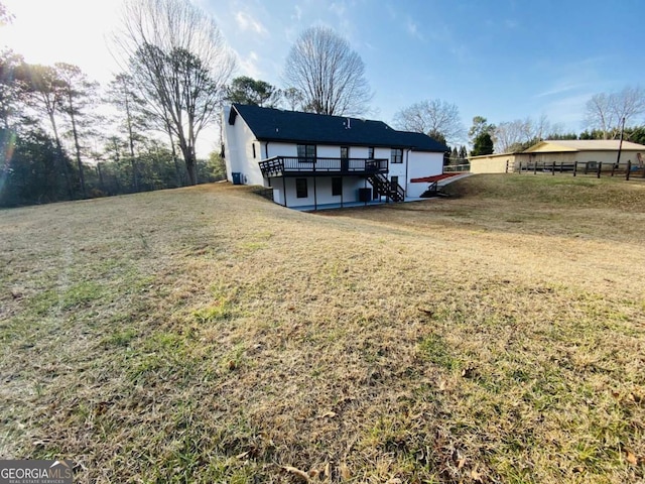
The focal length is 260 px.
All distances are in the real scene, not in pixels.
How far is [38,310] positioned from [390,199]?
20.4 metres

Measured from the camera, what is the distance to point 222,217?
770cm

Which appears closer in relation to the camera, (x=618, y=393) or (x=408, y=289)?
(x=618, y=393)

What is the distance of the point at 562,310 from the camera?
3092 millimetres

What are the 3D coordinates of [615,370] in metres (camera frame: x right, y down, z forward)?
(2.53, 1.11, 2.22)

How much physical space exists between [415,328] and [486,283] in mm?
1699

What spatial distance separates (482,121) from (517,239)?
54476 mm

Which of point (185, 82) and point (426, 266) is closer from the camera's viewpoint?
point (426, 266)

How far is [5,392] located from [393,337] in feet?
10.4

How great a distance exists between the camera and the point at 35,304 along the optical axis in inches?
120

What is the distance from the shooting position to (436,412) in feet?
6.16

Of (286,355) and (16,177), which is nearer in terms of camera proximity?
(286,355)

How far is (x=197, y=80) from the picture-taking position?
76.0ft

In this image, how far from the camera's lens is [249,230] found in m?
6.23

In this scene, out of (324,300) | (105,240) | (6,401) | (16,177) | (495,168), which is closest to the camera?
(6,401)

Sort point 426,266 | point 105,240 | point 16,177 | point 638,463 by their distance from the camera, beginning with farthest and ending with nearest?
point 16,177 > point 105,240 > point 426,266 > point 638,463

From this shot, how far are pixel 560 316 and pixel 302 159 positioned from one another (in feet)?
47.3

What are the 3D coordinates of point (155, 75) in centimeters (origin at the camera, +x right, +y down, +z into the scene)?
(-1392, -1392, 2145)

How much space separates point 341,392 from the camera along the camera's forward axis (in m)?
2.03

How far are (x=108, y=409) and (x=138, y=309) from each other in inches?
52.4

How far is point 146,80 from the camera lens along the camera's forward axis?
21.7 m

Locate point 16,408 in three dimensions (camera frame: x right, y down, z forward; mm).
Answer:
(-2146, 1170, 1804)

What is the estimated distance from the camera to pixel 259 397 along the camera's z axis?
1.97m
